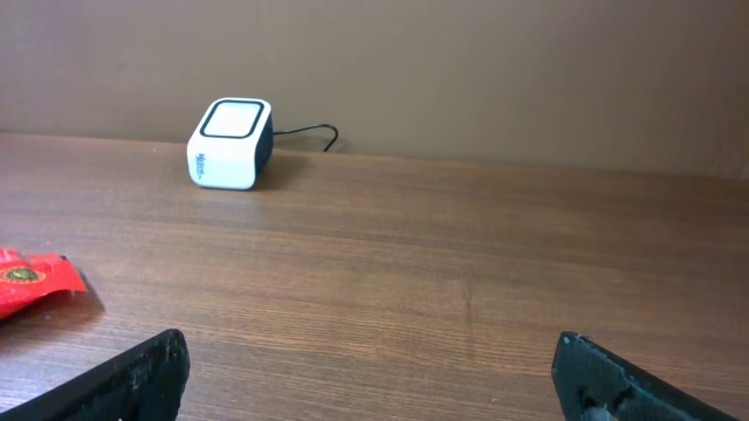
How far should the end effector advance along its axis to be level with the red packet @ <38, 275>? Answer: Still 0.182 m.
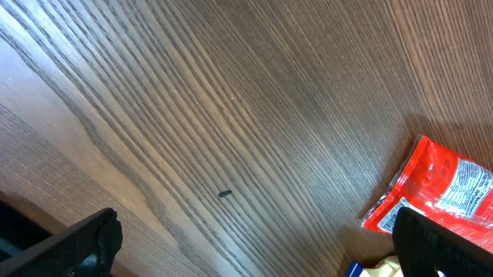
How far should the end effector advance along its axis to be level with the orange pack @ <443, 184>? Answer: Still 0.121 m.
